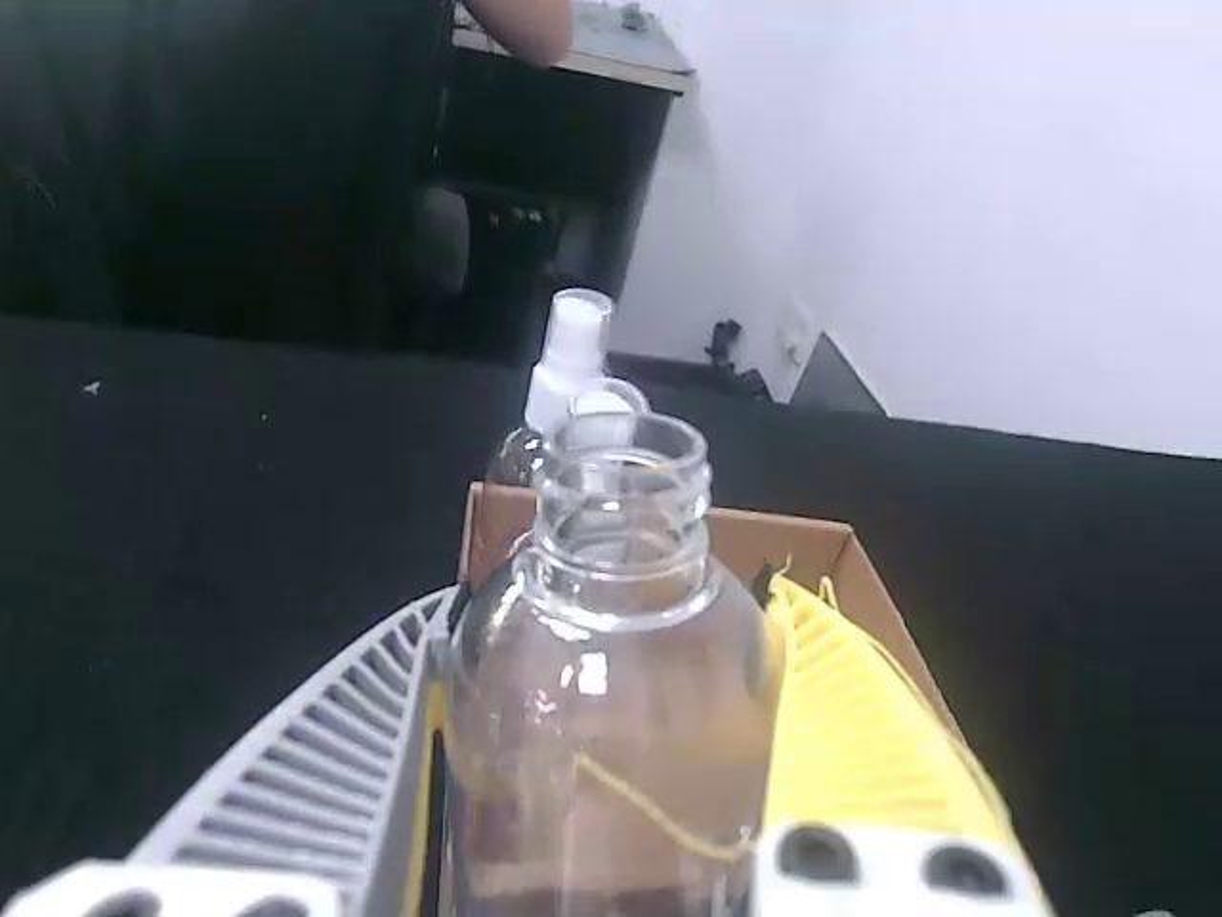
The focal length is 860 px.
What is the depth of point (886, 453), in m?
0.532
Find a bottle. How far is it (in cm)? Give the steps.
Pixel: (613, 686)
Edge pixels: (447, 663), (777, 670)
Size in the image = √((777 − 447)² + (670 − 663)²) = 330 px
Real size ≈ 4.2 cm
Distance = focal length × real size / size in the image = 860 × 4.2 / 330 = 10.9 cm
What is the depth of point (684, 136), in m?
1.516
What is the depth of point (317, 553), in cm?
35.6
